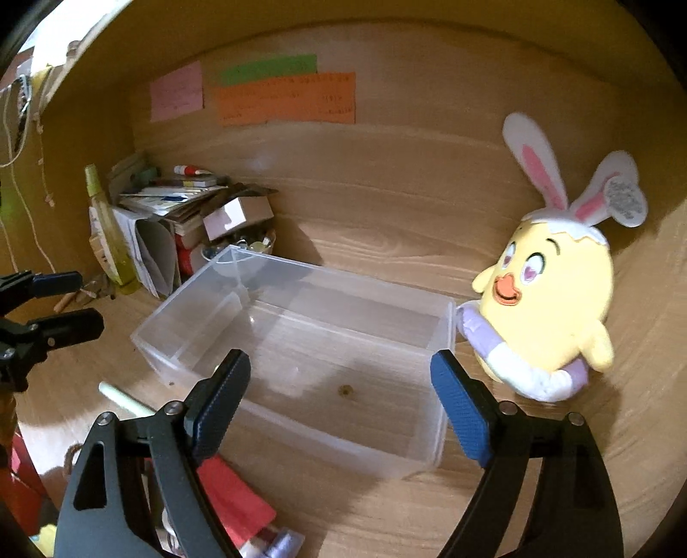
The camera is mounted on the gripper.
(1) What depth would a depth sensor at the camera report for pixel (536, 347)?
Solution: 16.9 cm
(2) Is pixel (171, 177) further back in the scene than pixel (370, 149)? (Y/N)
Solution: Y
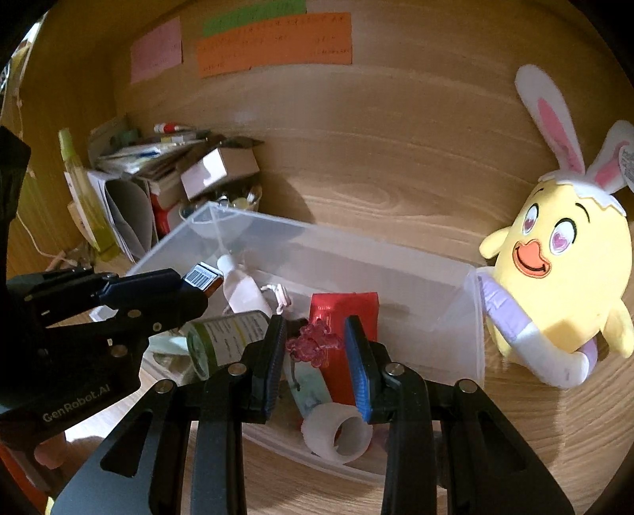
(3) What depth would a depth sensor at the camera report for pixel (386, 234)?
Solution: 30.0 cm
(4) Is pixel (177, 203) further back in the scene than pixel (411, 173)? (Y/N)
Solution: Y
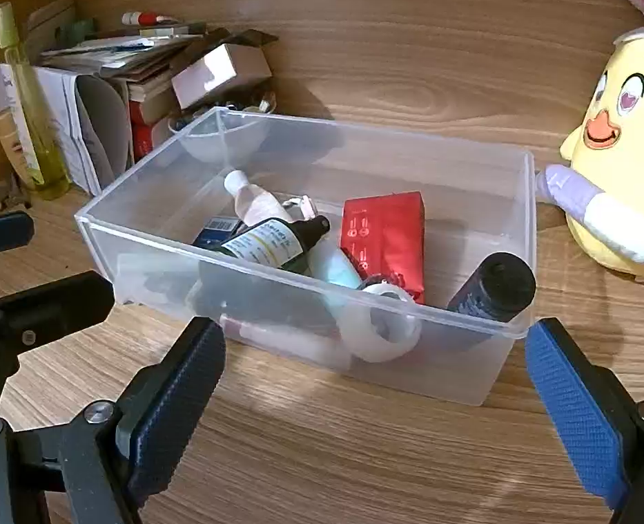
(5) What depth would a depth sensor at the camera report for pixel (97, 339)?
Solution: 26.5 cm
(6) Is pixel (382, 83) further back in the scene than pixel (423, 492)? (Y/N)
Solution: Y
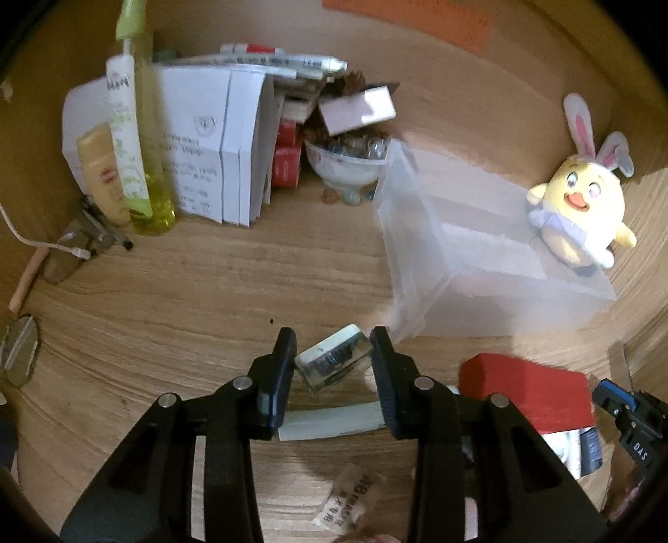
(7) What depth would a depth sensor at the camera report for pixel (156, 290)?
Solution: 15.7 cm
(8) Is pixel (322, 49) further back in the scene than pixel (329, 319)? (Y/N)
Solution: Y
